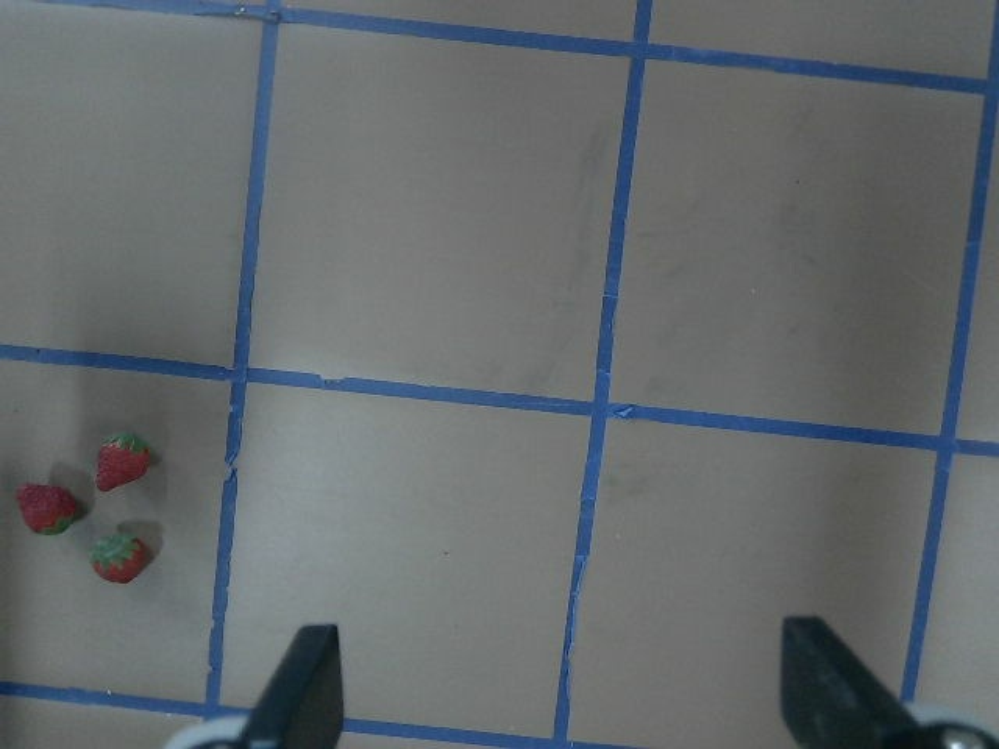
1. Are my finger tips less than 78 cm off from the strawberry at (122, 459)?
yes
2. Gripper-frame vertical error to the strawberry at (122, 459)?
down 2.7 cm
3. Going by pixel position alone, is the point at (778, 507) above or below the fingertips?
above
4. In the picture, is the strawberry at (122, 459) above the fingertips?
yes
